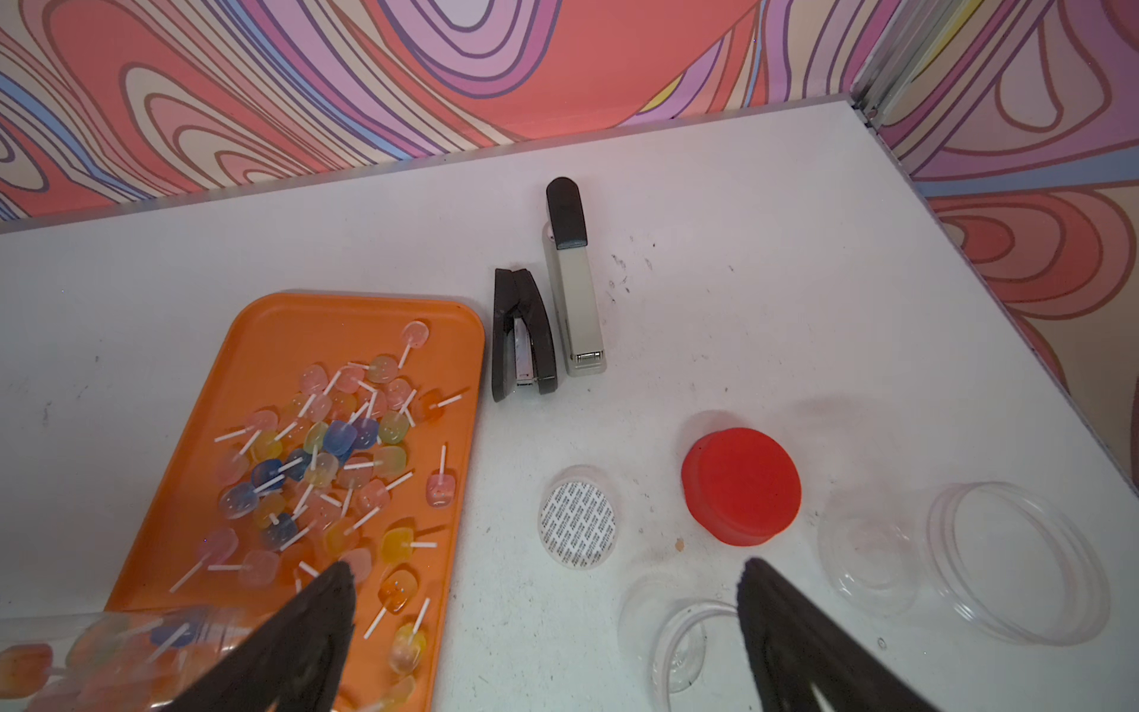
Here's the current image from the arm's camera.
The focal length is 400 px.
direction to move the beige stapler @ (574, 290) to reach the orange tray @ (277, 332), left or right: left
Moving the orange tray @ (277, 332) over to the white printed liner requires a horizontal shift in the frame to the right.
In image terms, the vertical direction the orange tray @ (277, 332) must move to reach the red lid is down.
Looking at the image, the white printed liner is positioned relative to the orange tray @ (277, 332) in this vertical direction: down.
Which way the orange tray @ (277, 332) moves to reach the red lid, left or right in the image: right.
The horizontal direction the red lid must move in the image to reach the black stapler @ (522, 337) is left.
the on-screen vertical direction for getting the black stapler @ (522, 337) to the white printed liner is down
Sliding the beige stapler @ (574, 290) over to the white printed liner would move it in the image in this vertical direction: down.
